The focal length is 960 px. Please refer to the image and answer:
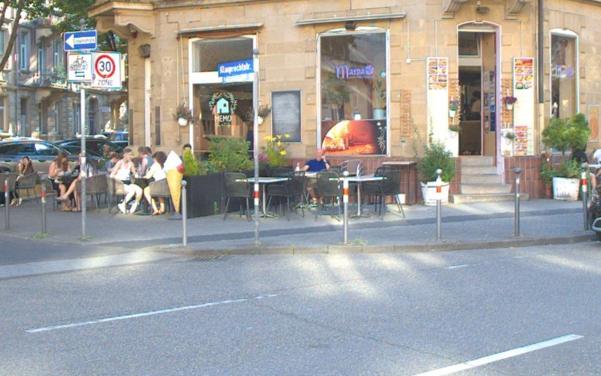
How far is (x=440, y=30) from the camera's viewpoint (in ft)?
70.2

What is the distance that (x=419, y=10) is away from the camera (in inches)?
844

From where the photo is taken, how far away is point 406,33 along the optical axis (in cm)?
2155

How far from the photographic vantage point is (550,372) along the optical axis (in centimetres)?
642

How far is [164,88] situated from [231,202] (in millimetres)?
6148

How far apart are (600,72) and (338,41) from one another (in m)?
6.65

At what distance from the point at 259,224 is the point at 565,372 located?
11.5 metres

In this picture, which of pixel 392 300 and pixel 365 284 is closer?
pixel 392 300

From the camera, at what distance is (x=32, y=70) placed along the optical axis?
2256 inches

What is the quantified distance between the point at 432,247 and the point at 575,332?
269 inches

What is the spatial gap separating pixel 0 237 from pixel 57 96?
148 ft

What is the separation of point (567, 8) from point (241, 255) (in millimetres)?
12504

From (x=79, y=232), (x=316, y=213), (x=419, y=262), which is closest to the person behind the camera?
(x=419, y=262)

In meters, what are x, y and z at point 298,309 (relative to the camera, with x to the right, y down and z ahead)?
(-0.02, 1.09, 9.13)

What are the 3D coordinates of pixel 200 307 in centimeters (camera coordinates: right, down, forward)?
(-97, 111, 939)

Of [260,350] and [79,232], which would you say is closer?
[260,350]

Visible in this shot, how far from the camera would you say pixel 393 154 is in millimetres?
21851

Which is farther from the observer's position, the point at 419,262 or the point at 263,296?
the point at 419,262

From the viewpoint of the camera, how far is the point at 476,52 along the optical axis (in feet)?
88.6

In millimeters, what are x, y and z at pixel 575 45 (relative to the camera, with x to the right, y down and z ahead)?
(6738, -3333, 23735)

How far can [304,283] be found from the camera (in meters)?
11.0

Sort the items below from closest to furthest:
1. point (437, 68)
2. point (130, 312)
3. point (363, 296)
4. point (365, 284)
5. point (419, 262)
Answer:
point (130, 312)
point (363, 296)
point (365, 284)
point (419, 262)
point (437, 68)

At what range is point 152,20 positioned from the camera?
24.5 metres
